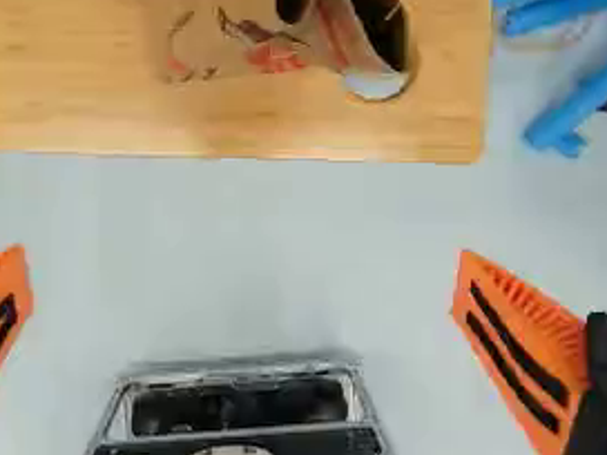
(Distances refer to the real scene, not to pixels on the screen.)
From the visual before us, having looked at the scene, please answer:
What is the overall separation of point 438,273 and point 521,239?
213 millimetres

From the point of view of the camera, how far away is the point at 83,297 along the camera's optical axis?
4.215 ft

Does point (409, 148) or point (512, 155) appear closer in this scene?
point (409, 148)

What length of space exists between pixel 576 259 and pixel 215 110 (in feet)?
3.787

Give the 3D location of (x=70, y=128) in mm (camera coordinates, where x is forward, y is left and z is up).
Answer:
(509, 237, 100)

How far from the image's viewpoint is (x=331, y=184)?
1288 mm

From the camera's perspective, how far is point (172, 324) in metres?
1.321

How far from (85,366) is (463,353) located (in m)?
0.926

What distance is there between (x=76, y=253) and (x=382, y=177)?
2.498 ft

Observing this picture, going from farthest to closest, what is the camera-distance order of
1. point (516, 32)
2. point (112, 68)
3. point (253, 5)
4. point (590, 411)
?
point (516, 32)
point (112, 68)
point (253, 5)
point (590, 411)

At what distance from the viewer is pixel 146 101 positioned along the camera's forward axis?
51.2cm

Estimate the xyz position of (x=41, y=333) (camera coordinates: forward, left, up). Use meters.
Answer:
(1.289, 0.646, -0.260)

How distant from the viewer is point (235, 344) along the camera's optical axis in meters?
1.348

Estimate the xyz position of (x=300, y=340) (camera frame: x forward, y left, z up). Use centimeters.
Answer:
(136.1, 1.5, -26.9)

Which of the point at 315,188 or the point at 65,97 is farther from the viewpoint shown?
the point at 315,188

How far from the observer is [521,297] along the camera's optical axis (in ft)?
0.528

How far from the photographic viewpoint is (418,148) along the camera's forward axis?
0.552 meters

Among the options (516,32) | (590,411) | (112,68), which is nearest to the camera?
(590,411)

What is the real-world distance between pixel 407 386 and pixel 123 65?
1144mm

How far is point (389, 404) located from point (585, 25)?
3.352 feet

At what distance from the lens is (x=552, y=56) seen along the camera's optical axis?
1.275 metres

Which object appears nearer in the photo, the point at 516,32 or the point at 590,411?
the point at 590,411

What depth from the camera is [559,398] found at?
0.137m
